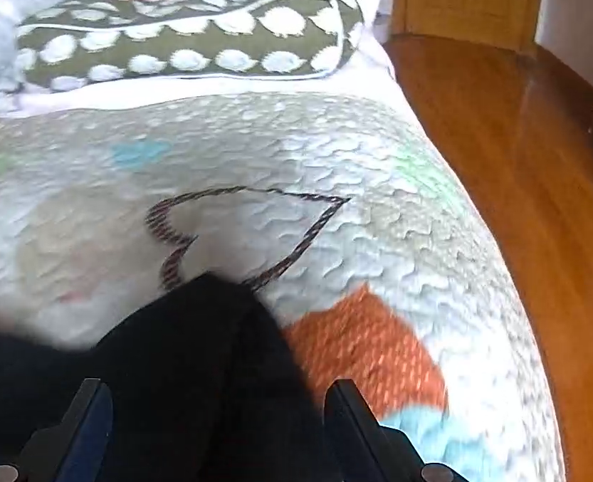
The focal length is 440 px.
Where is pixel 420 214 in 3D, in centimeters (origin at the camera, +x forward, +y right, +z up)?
(29.8, 8.7, 1.9)

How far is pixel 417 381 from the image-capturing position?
192 millimetres

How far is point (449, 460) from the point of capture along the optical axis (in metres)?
0.17

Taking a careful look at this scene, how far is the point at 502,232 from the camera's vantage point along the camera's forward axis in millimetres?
1154

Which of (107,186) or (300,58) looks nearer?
(107,186)

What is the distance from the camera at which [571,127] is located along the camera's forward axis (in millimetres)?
1694

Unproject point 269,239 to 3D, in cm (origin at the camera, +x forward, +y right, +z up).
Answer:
(26.4, -1.6, 0.1)

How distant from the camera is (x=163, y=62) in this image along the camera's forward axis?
1.452 feet

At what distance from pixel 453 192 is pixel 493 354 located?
170mm

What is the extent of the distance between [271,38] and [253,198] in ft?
0.75

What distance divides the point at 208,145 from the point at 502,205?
1.14 m

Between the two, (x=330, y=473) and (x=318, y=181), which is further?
(x=318, y=181)

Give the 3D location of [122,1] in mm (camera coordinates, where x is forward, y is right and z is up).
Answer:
(484, -211, 321)

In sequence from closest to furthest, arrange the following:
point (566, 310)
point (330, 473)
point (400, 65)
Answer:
1. point (330, 473)
2. point (566, 310)
3. point (400, 65)

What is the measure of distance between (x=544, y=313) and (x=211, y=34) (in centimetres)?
95.5

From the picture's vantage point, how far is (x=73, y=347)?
8.02 inches

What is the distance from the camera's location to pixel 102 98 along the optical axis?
431mm

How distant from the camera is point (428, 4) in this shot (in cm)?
226.8

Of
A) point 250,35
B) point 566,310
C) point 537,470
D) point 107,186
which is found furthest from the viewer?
point 566,310

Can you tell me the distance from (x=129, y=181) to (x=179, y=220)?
6.8cm

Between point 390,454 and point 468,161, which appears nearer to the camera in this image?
point 390,454

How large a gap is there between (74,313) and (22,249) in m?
0.08

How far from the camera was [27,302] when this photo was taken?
22.7 cm
